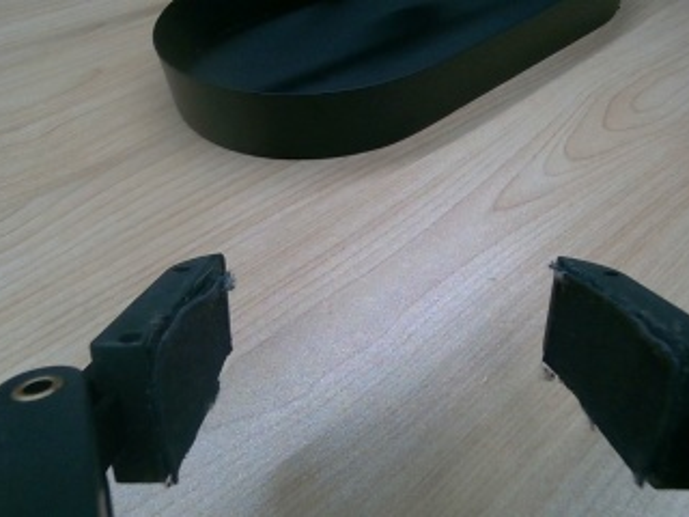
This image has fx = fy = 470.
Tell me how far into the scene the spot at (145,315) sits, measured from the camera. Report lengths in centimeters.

7 cm.

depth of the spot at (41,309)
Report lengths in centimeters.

16 cm.

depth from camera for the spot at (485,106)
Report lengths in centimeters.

22 cm.

